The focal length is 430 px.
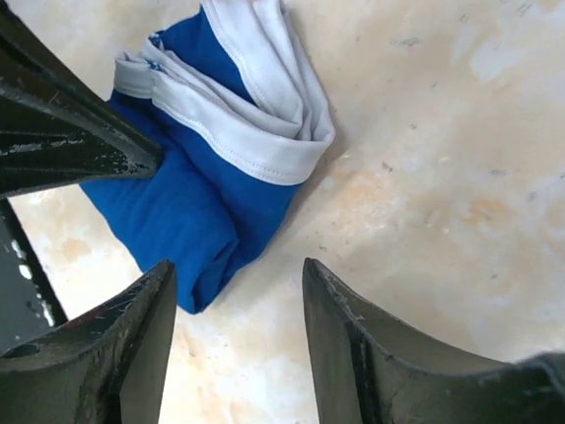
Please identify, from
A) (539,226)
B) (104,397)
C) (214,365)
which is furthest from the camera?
(214,365)

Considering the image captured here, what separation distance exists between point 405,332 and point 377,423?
2.2cm

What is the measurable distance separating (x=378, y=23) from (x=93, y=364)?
16.4cm

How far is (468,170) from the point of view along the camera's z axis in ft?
0.533

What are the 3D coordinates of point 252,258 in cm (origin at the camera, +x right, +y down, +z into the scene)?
(-1.4, 2.1, 19.0)

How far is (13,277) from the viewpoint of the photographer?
260 mm

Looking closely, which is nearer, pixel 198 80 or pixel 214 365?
pixel 198 80

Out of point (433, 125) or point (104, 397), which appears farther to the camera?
point (433, 125)

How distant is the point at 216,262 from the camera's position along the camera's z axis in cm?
17.5

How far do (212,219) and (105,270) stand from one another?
0.316ft

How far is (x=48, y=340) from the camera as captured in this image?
0.076 metres

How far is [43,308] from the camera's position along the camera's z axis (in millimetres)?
248

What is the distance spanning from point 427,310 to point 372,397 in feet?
0.335

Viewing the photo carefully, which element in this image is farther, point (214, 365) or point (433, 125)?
point (214, 365)

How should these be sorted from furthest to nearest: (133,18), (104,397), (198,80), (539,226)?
(133,18) → (198,80) → (539,226) → (104,397)

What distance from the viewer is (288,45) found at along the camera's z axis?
17.8cm

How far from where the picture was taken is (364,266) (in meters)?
0.177

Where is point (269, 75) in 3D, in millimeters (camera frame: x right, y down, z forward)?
(-6, -57, 177)

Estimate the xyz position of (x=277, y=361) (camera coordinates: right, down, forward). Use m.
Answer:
(-0.003, 0.067, 0.191)

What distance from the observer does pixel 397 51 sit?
6.79 inches

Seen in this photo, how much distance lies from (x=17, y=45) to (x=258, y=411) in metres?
0.178

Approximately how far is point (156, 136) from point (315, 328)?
115 millimetres

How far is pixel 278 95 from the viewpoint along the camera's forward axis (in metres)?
0.177
